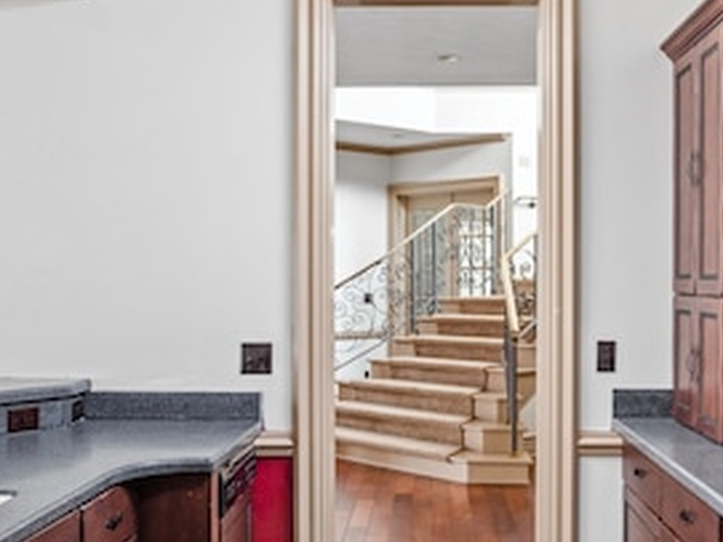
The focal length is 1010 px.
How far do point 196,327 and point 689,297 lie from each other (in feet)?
5.51

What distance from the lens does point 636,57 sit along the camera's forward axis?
11.3 ft

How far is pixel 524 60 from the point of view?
5.39m

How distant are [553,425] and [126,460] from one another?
4.81 feet

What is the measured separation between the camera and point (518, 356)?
24.2ft

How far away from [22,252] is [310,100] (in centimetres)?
113

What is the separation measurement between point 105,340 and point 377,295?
7102 millimetres

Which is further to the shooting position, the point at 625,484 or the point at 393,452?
the point at 393,452

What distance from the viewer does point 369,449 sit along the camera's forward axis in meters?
7.36

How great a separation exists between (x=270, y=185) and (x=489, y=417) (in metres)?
4.03

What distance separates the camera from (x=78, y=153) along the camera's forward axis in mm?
3577

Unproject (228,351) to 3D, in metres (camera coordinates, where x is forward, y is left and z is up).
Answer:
(3.54, 0.46, -0.28)

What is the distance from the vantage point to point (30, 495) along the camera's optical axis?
91.4 inches

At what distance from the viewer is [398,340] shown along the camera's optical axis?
873 cm

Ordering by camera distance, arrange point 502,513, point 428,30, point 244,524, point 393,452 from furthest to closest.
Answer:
1. point 393,452
2. point 502,513
3. point 428,30
4. point 244,524

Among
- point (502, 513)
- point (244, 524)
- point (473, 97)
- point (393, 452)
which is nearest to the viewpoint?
point (244, 524)

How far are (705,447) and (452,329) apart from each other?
6.06 m

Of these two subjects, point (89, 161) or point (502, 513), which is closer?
point (89, 161)

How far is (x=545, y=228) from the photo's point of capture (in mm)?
3432

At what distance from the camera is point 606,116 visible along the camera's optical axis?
343cm

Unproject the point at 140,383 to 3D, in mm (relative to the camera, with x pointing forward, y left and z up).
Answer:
(3565, 765, -393)

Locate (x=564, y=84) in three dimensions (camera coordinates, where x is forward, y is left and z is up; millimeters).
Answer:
(3403, -694, 635)
